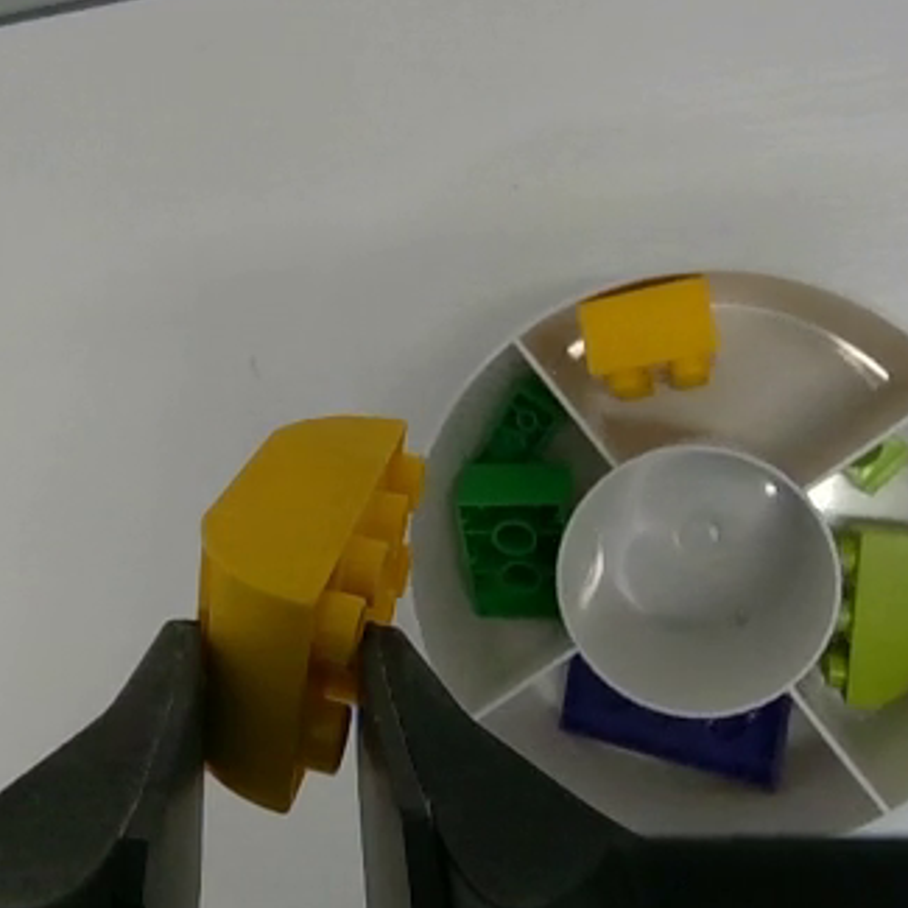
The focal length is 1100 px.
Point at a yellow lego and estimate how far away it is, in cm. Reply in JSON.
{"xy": [305, 554], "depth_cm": 13.8}
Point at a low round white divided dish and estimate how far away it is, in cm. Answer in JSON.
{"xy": [817, 381], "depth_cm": 32.3}
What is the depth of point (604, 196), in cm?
36.4
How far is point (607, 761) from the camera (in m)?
0.33
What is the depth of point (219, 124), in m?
0.41
